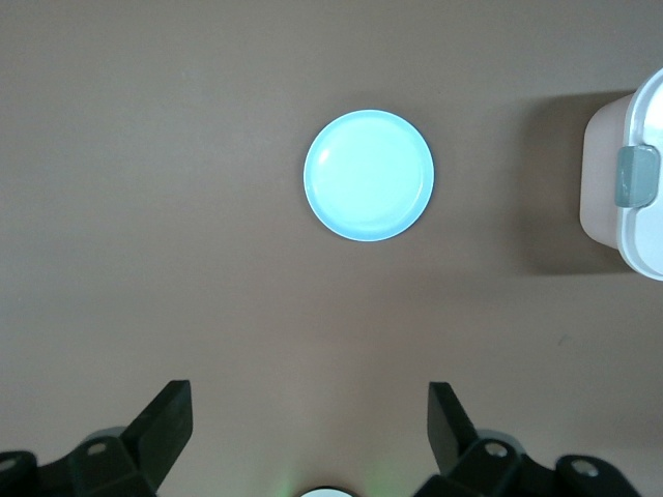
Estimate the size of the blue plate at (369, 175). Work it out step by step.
Physical span ≈ 18.4 cm
Opposite edges: (368, 110), (368, 240)
Span in the image = 240 − 110 = 130 px
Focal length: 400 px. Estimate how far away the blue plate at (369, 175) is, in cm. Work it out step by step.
Distance from the camera = focal length × physical span / span in the image = 400 × 18.4 / 130 = 56.6 cm
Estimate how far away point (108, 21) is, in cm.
56.7
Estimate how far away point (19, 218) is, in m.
0.63
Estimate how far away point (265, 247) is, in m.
0.62
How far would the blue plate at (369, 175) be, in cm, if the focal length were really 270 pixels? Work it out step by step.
Distance from the camera = focal length × physical span / span in the image = 270 × 18.4 / 130 = 38.2 cm
